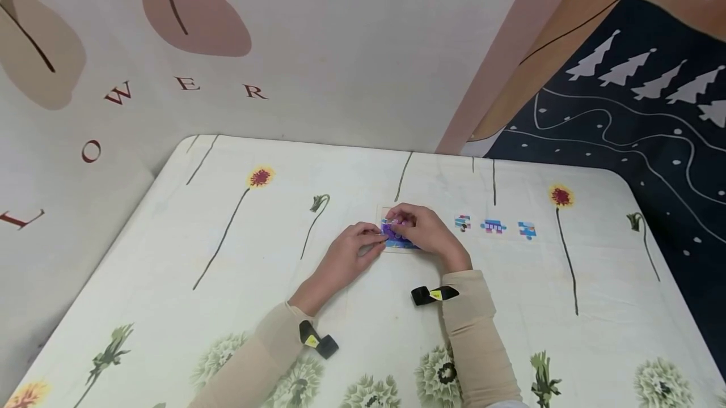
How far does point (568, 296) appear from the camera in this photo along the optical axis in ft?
1.48

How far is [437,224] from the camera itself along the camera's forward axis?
436mm

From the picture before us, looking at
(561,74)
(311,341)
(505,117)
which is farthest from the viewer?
(505,117)

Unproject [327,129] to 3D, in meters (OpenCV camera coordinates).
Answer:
(-0.095, -0.171, 0.557)

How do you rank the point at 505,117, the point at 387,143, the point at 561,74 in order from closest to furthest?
the point at 561,74 < the point at 505,117 < the point at 387,143

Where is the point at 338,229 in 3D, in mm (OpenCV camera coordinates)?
(-67, 54, 507)

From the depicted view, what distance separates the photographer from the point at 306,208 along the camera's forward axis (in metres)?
0.53

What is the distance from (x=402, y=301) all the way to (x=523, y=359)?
0.20m

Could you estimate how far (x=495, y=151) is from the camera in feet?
1.91

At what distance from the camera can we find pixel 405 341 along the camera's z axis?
0.41m

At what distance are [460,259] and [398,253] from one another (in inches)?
4.92

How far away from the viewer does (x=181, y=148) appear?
59.1 cm

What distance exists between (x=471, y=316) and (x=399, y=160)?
36.6 cm

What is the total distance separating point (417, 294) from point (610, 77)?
0.48 meters

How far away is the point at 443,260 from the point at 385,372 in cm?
19.8

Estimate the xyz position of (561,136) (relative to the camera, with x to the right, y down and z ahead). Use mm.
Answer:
(372, -147, 527)

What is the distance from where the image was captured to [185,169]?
0.56m

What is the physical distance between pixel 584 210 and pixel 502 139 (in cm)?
22.4

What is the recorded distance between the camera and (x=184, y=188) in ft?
1.76

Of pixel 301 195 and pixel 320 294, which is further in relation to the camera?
pixel 301 195

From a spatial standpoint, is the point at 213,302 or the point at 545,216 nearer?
the point at 213,302

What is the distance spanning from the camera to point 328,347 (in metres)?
0.38

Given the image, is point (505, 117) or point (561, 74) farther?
point (505, 117)
